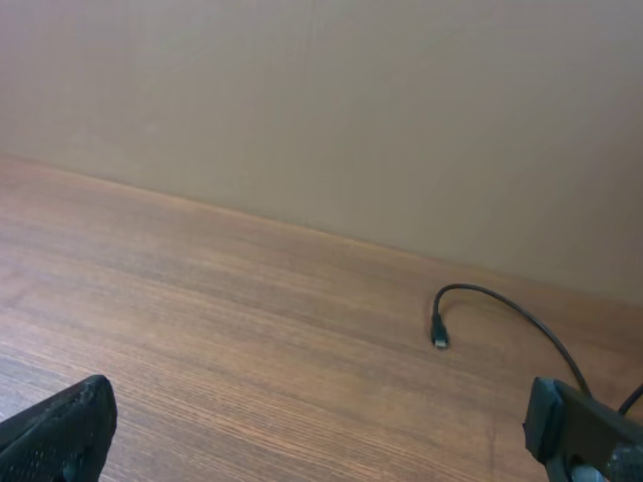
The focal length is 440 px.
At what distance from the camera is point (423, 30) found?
20.37 inches

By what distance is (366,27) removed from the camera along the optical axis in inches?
21.03

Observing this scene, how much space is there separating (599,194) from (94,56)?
2.408 feet

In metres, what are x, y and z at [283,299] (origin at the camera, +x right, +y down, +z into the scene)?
(-0.041, 0.063, 0.475)

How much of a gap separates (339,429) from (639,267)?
18.70 inches

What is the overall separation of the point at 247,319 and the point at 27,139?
58.9cm

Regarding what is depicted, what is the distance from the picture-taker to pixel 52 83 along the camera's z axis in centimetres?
69.1

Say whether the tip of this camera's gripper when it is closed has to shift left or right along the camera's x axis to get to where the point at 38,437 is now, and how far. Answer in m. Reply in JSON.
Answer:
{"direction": "left", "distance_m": 0.046}

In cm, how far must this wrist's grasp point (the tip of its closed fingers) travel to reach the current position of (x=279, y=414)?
25.9

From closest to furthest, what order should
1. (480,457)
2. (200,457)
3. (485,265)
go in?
(200,457)
(480,457)
(485,265)

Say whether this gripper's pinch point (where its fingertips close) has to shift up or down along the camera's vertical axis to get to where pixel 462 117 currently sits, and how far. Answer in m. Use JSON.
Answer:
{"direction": "up", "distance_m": 0.191}

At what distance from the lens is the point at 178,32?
60.2 centimetres

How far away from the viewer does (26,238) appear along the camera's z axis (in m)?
0.518

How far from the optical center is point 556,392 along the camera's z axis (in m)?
0.085

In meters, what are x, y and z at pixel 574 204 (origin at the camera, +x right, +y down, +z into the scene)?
(0.324, -0.047, 0.549)

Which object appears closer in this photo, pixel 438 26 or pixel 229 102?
pixel 438 26

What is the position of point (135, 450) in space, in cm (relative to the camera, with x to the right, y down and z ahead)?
(-12.3, 13.9, 28.9)

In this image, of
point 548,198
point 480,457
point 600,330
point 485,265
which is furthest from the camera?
point 485,265

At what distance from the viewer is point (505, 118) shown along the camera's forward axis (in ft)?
1.745

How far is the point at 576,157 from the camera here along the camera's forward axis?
0.527m

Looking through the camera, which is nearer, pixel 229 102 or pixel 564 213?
pixel 564 213

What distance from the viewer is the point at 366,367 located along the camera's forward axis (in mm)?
393

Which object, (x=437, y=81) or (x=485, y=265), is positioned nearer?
(x=437, y=81)

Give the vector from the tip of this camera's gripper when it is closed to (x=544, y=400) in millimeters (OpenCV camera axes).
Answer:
(45, -1, -6)

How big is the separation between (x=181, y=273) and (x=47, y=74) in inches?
17.73

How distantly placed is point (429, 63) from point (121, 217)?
1.500ft

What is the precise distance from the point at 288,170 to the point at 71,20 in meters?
0.390
